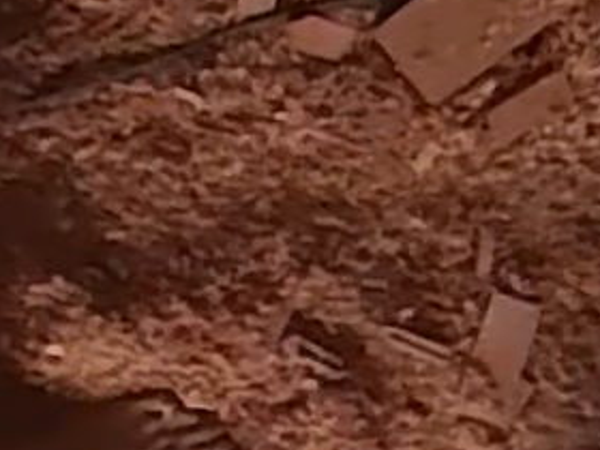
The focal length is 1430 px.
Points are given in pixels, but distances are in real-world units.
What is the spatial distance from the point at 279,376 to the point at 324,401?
4.6 centimetres

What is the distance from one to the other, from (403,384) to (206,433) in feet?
0.584

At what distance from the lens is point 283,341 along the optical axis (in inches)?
50.24

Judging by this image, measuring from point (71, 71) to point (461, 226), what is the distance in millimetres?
380

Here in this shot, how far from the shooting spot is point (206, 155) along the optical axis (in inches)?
51.44

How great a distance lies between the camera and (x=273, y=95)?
1.298m

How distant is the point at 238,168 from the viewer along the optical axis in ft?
4.284

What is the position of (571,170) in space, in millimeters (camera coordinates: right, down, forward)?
(244, -49, 1277)

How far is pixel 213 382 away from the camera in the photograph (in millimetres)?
1271

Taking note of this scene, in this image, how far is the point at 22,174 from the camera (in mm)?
1300

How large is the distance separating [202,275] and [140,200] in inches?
3.56

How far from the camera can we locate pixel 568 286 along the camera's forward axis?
126.3 cm

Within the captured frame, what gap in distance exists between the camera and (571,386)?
1.266 metres

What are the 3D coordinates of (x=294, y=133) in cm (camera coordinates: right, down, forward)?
(-0.5, -8.3, 130.2)

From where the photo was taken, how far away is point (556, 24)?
1261mm

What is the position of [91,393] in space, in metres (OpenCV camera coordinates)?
(-0.180, 0.145, 1.265)

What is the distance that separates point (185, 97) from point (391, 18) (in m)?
0.200
